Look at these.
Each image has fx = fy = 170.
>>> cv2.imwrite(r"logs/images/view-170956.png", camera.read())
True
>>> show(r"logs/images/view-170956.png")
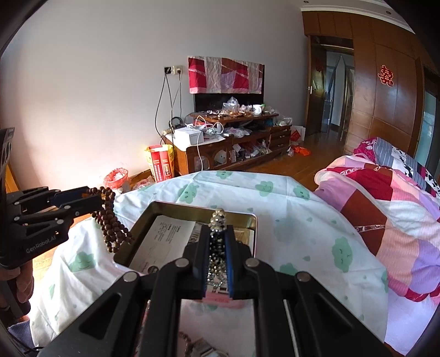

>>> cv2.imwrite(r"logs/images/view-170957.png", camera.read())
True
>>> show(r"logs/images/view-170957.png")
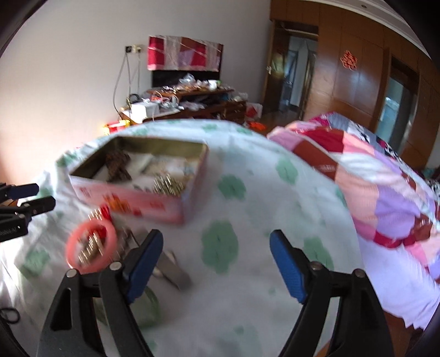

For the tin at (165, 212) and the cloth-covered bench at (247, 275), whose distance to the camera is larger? That would be the tin.
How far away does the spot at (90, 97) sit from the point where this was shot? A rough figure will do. About 3 ft from the camera.
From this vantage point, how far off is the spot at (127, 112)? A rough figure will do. I'd estimate 4 ft.
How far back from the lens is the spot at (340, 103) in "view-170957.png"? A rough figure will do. The spot at (340, 103) in "view-170957.png" sits about 6 ft away.
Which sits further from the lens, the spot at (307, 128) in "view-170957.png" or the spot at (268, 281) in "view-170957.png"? The spot at (307, 128) in "view-170957.png", it's more distant.
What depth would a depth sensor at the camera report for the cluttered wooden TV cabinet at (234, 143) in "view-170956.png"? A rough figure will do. The depth is 5 ft.
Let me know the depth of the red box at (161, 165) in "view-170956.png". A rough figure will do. Roughly 4 ft.
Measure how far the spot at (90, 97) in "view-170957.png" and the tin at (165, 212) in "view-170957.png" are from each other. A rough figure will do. 5 ft
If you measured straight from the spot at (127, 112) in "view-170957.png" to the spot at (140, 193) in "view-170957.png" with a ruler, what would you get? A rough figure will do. My estimate is 5 ft.
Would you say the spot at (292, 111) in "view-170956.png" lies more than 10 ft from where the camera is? no
